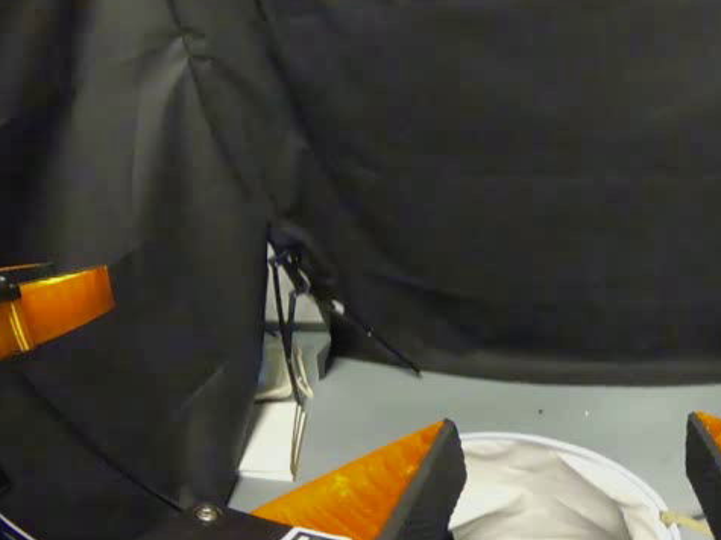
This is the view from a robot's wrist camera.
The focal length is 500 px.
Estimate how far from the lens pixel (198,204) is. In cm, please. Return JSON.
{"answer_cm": 105.4}
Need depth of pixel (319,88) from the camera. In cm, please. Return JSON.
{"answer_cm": 89.8}
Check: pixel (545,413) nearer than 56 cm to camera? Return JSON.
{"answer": false}
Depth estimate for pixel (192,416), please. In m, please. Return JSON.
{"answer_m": 1.177}
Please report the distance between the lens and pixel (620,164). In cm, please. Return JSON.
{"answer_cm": 70.7}
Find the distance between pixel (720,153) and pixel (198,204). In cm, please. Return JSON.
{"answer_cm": 105.1}
